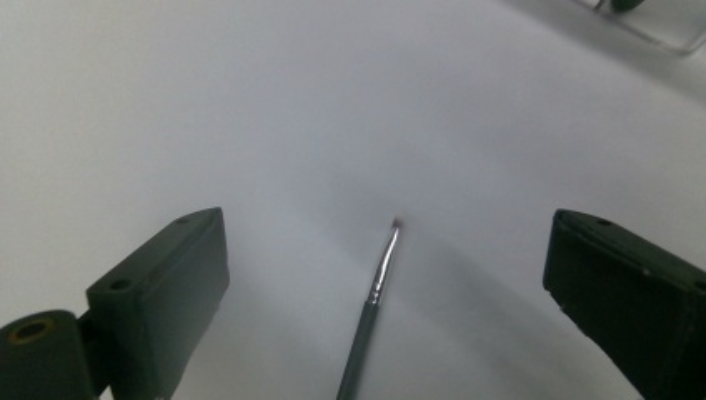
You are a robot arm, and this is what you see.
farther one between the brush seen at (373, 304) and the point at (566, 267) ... the brush seen at (373, 304)
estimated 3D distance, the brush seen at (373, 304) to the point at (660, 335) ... 4 inches
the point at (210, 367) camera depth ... 6 inches
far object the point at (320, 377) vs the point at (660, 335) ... the point at (320, 377)
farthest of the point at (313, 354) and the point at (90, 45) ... the point at (90, 45)
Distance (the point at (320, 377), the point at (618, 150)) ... 6 inches
